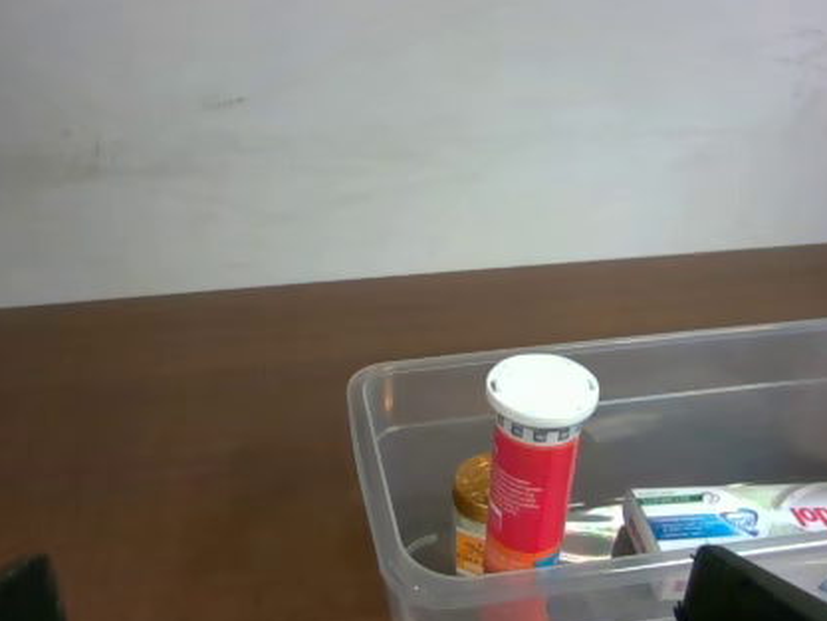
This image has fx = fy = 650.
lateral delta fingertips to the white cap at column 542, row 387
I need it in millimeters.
That's 52 millimeters right.
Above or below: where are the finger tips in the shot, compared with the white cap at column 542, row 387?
The finger tips appear below the white cap at column 542, row 387 in the shot.
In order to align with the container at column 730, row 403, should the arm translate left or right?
Right, I think.
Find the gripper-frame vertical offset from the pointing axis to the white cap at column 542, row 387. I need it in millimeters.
Shift 26 millimeters down.
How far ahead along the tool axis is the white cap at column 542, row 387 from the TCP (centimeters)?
It's 10.7 centimeters.
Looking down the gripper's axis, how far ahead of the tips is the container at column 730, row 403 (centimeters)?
Close to 21.9 centimeters.
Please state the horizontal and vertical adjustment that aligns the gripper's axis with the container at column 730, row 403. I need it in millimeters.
Move 184 millimeters right and 97 millimeters down.
